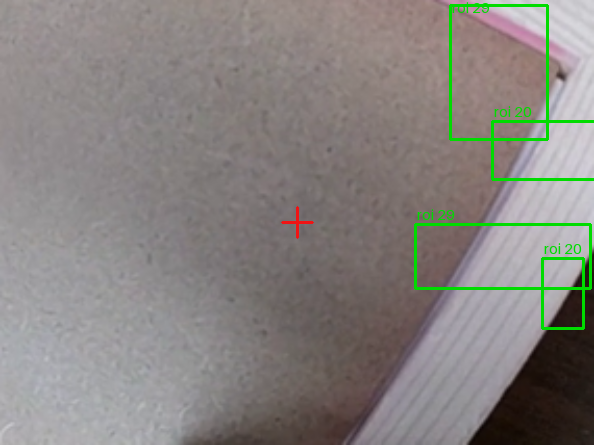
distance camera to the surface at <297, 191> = 0.092 meters
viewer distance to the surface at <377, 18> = 0.086 meters
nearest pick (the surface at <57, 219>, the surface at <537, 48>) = The surface at <537, 48>
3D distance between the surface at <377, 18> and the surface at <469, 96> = 0.020 meters
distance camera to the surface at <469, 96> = 0.083 meters
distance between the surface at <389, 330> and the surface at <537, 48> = 0.050 meters
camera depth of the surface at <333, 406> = 0.091 meters
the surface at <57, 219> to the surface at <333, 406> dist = 0.065 meters
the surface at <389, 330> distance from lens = 0.088 meters
